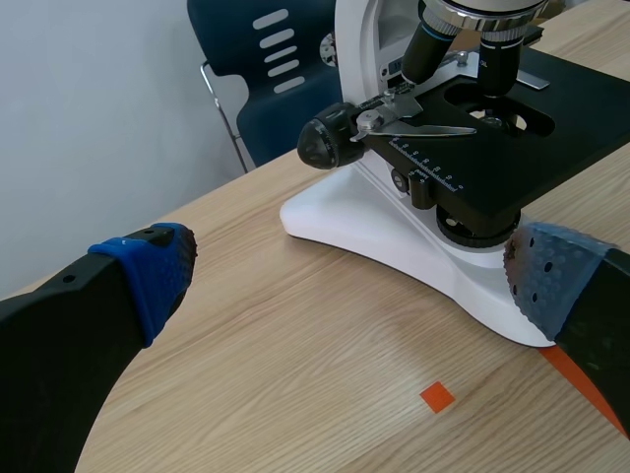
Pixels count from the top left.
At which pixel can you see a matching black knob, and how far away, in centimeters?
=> x=325, y=141, 33 cm
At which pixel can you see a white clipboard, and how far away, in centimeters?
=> I can't tell, because I don't see any white clipboard.
